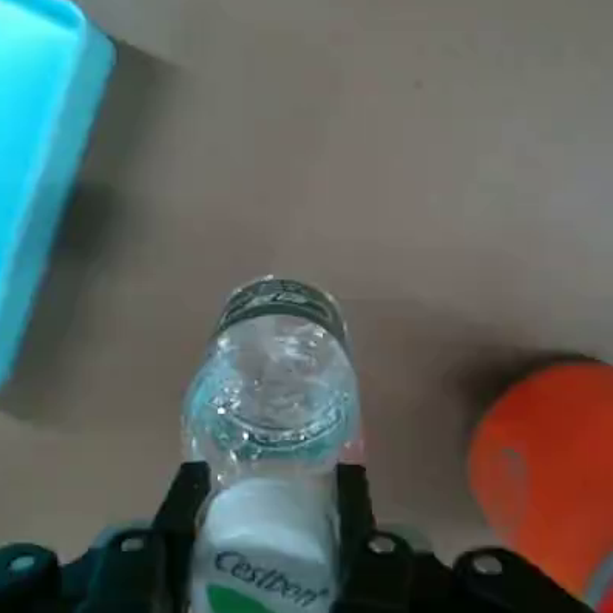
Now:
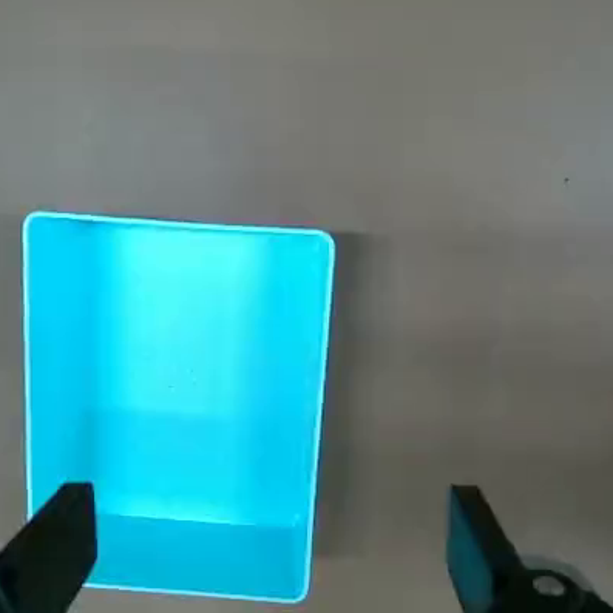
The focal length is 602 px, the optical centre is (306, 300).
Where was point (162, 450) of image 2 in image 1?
out of view
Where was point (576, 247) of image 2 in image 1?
[394, 164]
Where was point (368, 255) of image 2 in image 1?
[159, 86]
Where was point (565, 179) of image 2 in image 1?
[407, 81]
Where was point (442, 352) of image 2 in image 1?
[212, 231]
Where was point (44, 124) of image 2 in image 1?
out of view
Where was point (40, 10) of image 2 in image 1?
out of view
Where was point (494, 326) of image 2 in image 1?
[279, 221]
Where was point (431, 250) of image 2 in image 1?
[233, 108]
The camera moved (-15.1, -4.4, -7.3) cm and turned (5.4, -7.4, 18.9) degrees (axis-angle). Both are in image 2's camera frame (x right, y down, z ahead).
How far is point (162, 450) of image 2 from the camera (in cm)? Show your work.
In image 1: out of view, so can't triangulate
Estimated depth ~ 59.7 cm
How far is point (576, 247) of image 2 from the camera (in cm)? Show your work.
In image 1: (394, 164)
Lens distortion: small
With the camera's turn undone = (394, 164) rotated by (-5.4, 7.4, -18.9) degrees = (431, 185)
Disparity in x = 431 - 576 = -145 px
Pixels from centre = 431 - 306 = 125 px
Depth = (focal length * move right - pixels from centre * move ahead) / disparity = (602 * (-15.1) - 125 * (-7.3)) / (-145) = (-9090.2 - (-912.5)) / (-145) = -8177.7 / (-145) = 56.4 cm
